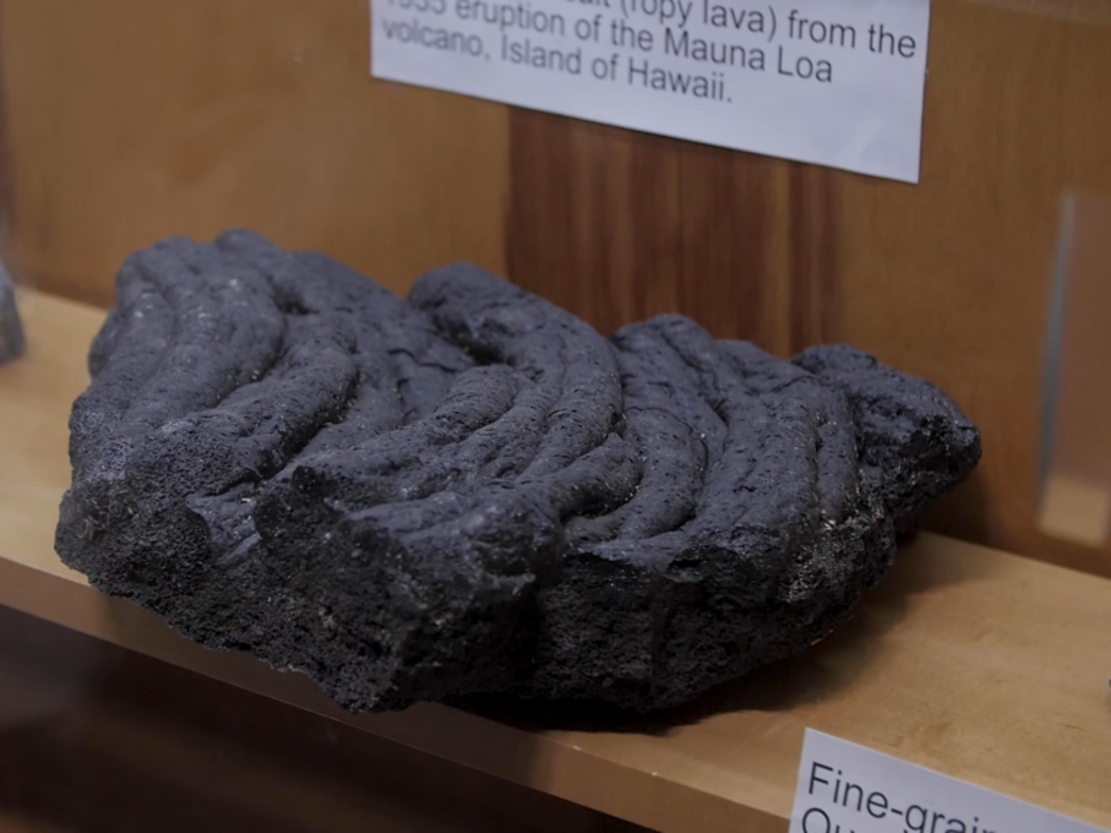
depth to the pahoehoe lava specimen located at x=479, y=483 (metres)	0.478
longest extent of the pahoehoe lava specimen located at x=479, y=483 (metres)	0.187
